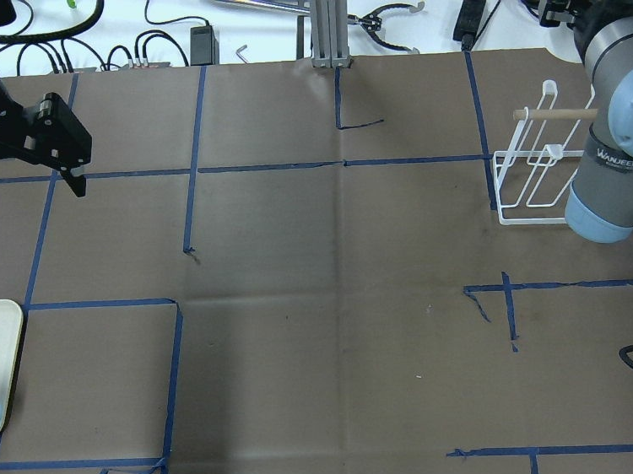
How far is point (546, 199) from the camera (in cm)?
93.0
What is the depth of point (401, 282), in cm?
89.0
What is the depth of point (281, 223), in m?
0.945
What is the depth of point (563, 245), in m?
0.900
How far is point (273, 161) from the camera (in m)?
0.991
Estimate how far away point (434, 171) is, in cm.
96.2
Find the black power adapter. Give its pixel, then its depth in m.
(204, 46), 1.205 m
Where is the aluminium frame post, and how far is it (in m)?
(328, 18), 0.970 m
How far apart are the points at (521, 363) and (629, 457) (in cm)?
17.9
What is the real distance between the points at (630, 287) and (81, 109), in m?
0.970
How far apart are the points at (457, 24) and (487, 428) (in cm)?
84.3
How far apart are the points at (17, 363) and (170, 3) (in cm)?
86.0
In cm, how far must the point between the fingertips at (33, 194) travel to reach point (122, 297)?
36.0
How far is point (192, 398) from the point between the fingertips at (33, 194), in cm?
37.2
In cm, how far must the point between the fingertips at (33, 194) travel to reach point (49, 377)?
38.9
